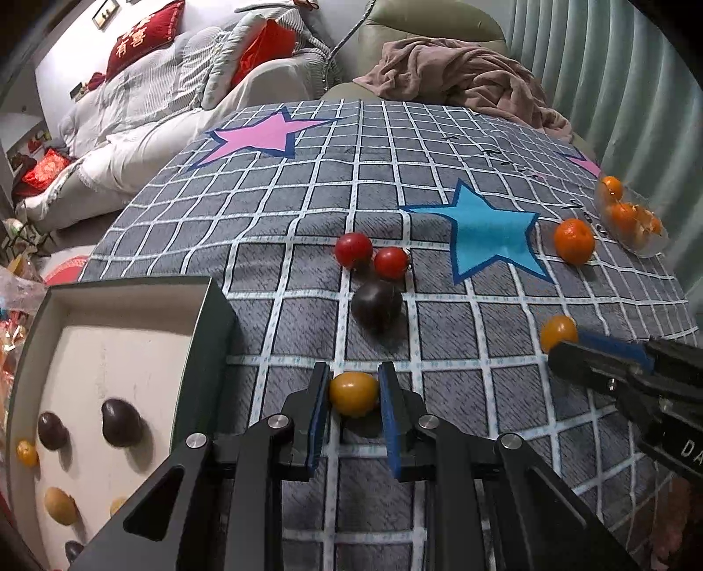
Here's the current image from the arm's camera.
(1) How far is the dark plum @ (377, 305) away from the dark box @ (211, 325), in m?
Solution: Around 0.08 m, point to point.
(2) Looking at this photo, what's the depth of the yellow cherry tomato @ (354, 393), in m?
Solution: Roughly 0.11 m.
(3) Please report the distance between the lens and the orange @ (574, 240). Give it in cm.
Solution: It's roughly 16 cm from the lens.
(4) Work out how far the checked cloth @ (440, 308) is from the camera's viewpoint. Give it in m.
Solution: Its depth is about 0.15 m.
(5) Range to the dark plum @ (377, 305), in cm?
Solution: About 13 cm.
